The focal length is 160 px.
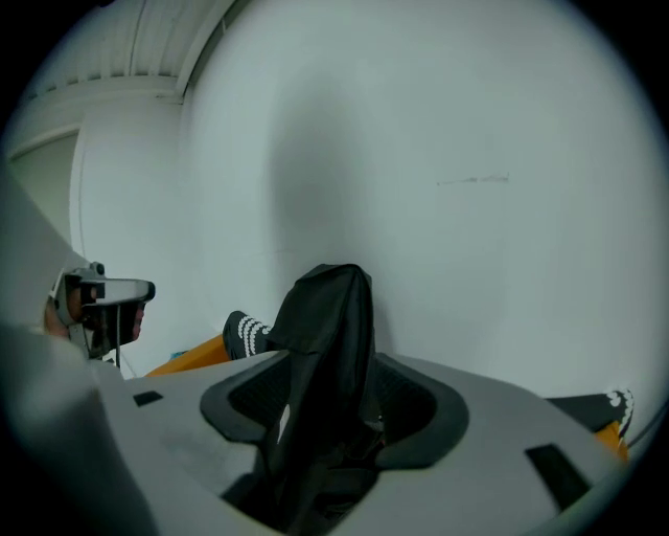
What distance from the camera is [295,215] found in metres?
0.35

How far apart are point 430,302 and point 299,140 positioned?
0.41m

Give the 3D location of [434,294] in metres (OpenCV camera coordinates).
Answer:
(0.153, 0.038, 0.220)

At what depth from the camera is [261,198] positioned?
0.40 metres

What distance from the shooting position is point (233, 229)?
1.809 ft

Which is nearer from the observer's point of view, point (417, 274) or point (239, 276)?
point (417, 274)

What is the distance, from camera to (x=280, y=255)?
416 millimetres

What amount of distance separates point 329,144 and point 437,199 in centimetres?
21.4

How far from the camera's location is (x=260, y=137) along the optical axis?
1.136 feet

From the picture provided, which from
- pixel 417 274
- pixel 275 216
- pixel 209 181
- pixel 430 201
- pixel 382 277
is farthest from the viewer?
pixel 209 181

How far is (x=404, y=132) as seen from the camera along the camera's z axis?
178 mm

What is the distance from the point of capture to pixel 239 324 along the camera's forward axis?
25.83 inches

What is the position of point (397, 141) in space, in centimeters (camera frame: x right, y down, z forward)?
(9.3, -19.1, 18.8)

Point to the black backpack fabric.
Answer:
(329, 314)

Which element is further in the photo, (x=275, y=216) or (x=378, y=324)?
(x=275, y=216)

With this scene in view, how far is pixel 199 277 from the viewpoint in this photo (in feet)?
3.50

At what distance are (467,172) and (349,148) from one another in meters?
0.19

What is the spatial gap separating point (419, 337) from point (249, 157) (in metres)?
0.64
